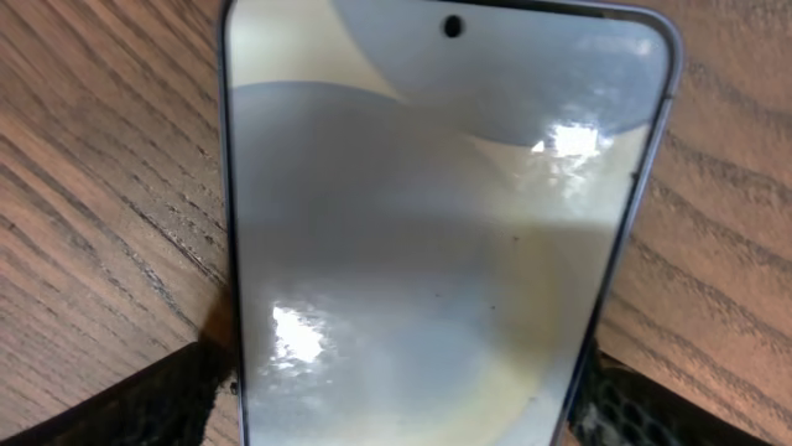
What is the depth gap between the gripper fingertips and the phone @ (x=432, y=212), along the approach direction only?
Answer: approximately 6 mm
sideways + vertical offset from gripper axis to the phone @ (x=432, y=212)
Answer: 8 mm to the right, 37 mm up
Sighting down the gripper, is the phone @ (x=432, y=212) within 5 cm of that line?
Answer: yes
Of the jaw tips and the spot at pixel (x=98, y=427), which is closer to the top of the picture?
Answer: the jaw tips
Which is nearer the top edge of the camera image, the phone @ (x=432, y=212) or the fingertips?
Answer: the phone @ (x=432, y=212)
